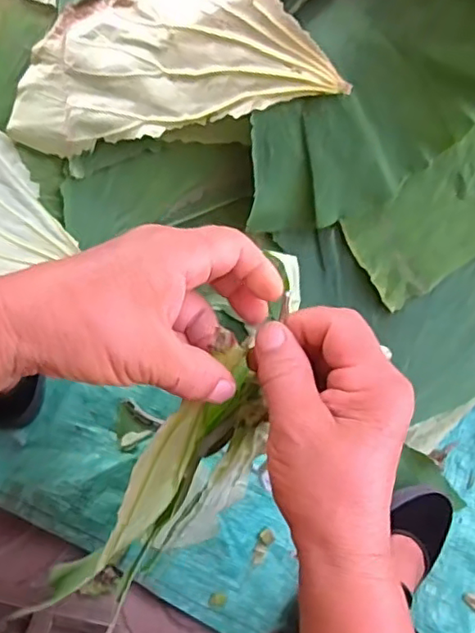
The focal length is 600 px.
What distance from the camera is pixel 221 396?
0.916ft

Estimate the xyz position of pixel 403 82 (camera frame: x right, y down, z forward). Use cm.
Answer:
(16.7, -23.6, 64.3)

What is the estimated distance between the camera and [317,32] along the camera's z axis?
65.2 centimetres

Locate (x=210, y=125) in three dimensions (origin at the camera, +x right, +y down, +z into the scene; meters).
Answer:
(-0.034, -0.223, 0.732)

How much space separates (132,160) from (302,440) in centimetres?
58.6

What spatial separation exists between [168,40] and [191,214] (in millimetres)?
197

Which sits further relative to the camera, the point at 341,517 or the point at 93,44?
the point at 93,44

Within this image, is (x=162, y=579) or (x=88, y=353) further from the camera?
(x=162, y=579)

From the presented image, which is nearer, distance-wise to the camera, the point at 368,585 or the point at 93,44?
the point at 368,585

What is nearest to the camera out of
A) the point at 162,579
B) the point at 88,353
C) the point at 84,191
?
the point at 88,353

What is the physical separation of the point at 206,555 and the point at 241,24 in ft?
1.958

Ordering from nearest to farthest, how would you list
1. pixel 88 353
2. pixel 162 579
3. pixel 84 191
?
pixel 88 353 < pixel 162 579 < pixel 84 191

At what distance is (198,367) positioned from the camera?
26.6 cm

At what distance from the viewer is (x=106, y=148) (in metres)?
0.756

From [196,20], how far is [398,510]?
1.992ft

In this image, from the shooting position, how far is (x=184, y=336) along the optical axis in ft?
1.005

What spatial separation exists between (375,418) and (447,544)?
1.843 feet

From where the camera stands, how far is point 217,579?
693mm

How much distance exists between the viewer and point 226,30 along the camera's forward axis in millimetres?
677

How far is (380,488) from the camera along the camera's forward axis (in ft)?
0.817

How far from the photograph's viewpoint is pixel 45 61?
749 millimetres

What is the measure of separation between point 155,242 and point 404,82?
0.480 metres

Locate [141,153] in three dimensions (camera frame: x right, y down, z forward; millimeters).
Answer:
(-120, -199, 756)
